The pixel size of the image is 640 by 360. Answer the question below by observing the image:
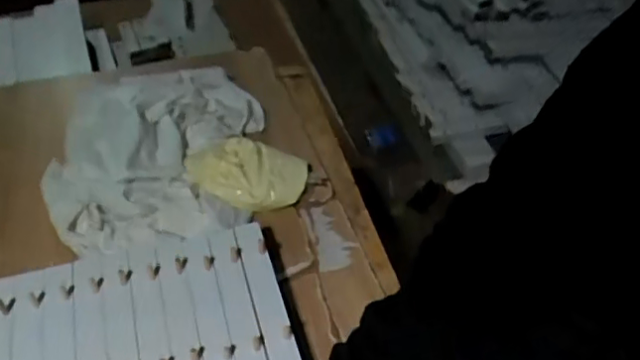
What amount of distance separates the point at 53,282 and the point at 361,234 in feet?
1.055

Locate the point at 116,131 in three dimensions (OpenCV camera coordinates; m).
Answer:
(-0.237, -0.057, 0.684)

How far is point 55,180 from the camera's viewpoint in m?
0.655

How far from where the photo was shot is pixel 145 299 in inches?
20.97

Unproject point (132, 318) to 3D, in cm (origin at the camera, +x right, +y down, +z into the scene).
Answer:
(-16.6, 12.3, 51.8)

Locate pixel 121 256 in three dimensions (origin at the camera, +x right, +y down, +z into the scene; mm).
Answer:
(-192, 74, 567)

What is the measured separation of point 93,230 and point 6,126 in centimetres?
32.0

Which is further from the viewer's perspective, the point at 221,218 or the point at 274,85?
the point at 274,85

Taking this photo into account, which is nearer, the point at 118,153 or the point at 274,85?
the point at 118,153

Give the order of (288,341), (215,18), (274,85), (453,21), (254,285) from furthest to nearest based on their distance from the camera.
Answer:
(215,18)
(453,21)
(274,85)
(254,285)
(288,341)

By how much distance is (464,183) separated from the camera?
1.837m

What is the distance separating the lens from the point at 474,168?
5.983 ft

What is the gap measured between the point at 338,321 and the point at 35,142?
21.13 inches

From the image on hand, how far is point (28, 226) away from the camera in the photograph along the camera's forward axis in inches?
25.52

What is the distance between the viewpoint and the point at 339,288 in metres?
0.604

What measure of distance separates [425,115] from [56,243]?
1.214 metres

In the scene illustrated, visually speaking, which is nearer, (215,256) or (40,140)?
(215,256)

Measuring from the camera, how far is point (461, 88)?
66.10 inches

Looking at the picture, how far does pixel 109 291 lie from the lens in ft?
1.774

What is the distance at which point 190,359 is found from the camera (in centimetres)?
49.4

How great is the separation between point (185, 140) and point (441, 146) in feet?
3.642

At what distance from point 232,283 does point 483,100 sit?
1.319 metres

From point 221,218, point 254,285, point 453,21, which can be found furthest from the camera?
point 453,21
